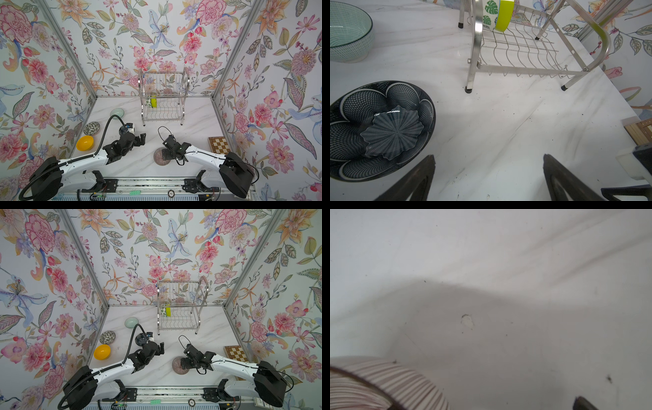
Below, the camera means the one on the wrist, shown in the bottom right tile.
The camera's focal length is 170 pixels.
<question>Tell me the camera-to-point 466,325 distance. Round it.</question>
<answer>~0.11 metres</answer>
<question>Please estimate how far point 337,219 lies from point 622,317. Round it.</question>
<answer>~0.19 metres</answer>
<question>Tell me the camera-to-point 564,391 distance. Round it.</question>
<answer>~0.11 metres</answer>
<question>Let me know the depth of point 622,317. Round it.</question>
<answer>~0.10 metres</answer>
